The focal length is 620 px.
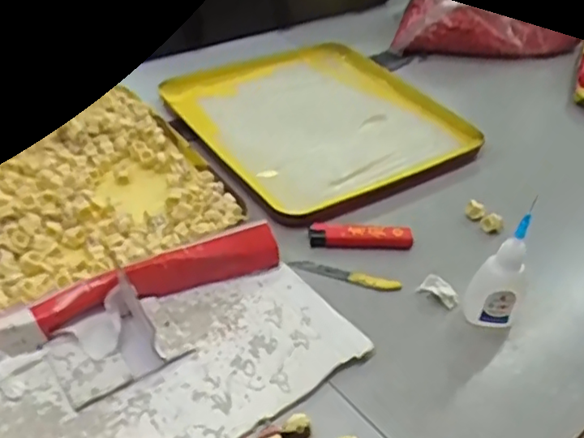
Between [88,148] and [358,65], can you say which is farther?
[358,65]

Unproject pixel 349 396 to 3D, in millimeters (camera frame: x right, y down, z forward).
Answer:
(34, 105, 368)

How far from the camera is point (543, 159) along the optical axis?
0.831 meters

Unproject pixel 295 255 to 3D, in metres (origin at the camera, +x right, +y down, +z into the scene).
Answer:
(0.003, 0.027, 0.459)

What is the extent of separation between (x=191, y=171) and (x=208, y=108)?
0.352 feet

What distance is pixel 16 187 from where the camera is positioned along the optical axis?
47.3 cm

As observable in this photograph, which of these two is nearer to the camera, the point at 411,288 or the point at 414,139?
the point at 411,288

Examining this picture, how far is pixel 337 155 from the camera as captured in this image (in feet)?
1.818

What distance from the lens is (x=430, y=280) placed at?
0.434 meters

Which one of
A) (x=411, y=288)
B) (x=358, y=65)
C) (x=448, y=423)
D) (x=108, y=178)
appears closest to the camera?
(x=448, y=423)

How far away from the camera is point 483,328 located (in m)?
0.413

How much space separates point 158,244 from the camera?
0.437 metres

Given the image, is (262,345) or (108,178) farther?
(108,178)

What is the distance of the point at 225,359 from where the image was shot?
379 mm

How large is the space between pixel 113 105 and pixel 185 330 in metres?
0.264

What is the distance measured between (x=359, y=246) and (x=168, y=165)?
17.2cm

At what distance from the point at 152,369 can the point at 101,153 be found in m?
0.219

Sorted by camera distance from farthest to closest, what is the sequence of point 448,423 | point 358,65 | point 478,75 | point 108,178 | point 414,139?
1. point 478,75
2. point 358,65
3. point 414,139
4. point 108,178
5. point 448,423

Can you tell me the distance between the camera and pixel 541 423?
0.362 m

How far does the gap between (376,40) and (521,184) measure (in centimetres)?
35.8

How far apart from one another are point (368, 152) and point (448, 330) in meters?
0.200

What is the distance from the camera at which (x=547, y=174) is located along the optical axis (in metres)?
0.850

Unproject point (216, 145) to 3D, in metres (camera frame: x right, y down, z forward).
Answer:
(-0.065, -0.064, 0.537)
